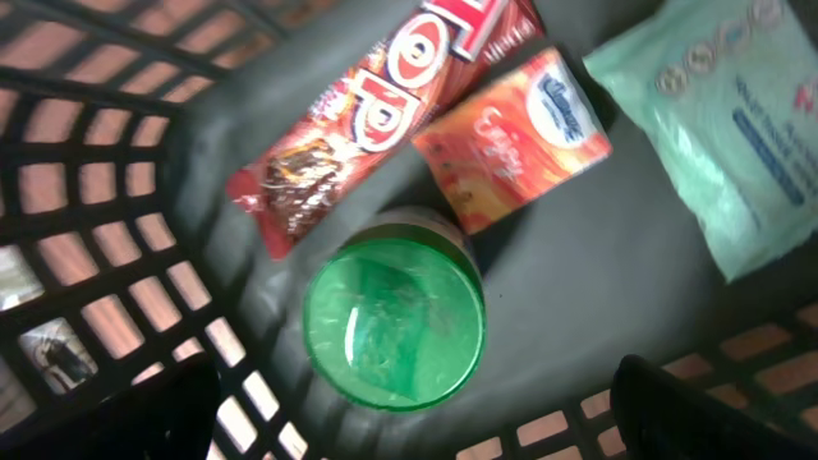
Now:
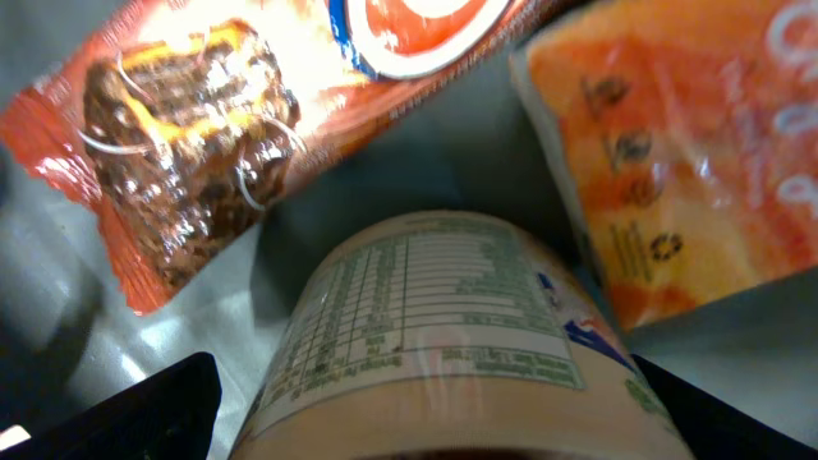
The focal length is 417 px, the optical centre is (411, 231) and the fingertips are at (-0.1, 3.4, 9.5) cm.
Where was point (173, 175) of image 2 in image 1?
[295, 195]
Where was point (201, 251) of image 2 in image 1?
[305, 225]
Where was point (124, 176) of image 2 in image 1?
[276, 197]
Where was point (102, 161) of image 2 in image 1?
[268, 192]
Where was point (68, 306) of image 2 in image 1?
[239, 265]
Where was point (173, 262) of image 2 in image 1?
[292, 231]
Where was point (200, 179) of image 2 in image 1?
[305, 195]
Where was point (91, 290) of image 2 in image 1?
[249, 258]
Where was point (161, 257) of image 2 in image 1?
[287, 229]
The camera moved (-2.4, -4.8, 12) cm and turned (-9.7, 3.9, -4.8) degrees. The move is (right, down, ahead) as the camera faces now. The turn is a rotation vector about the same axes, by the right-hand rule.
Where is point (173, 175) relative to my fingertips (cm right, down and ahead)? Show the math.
Match in image 1: (295, 195)
Lens distortion: small
Corrected for the turn = (295, 195) rotated by (9.7, -3.9, 4.8) degrees = (266, 109)
Shift in x = 266 − 173 = 93 px
Pixels from centre = 266 − 411 = -145 px
Depth = (focal length × move right − pixels from centre × move ahead) / shift = (417 × (-2.4) − (-145) × 12) / 93 = (-1000.8 − (-1740)) / 93 = 739.2 / 93 = 7.9 cm
Right of the camera = (x − centre x) × depth / focal length = (173 − 411) × 7.9 / 417 = -4.5 cm
Down from the camera = (y − centre y) × depth / focal length = (175 − 231) × 7.9 / 417 = -1.1 cm
Offset = (right, down, depth) − fingertips = (-4.5, -1.1, 7.9) − (-0.1, 3.4, 9.5) = (-4.4, -4.5, -1.6) cm
Between the fingers? no
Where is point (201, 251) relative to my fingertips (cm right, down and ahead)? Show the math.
Match in image 1: (305, 225)
Lens distortion: small
Corrected for the turn = (305, 225) rotated by (9.7, -3.9, 4.8) degrees = (276, 142)
Shift in y = 142 − 251 = -109 px
Pixels from centre = 142 − 231 = -89 px
Depth = (focal length × move down − pixels from centre × move ahead) / shift = (417 × (-4.8) − (-89) × 12) / (-109) = (-2001.6 − (-1068)) / (-109) = -933.6 / (-109) = 8.6 cm
Right of the camera = (x − centre x) × depth / focal length = (201 − 411) × 8.6 / 417 = -4.3 cm
Down from the camera = (y − centre y) × depth / focal length = (251 − 231) × 8.6 / 417 = 0.4 cm
Offset = (right, down, depth) − fingertips = (-4.3, 0.4, 8.6) − (-0.1, 3.4, 9.5) = (-4.2, -3.0, -0.9) cm
Between the fingers? no
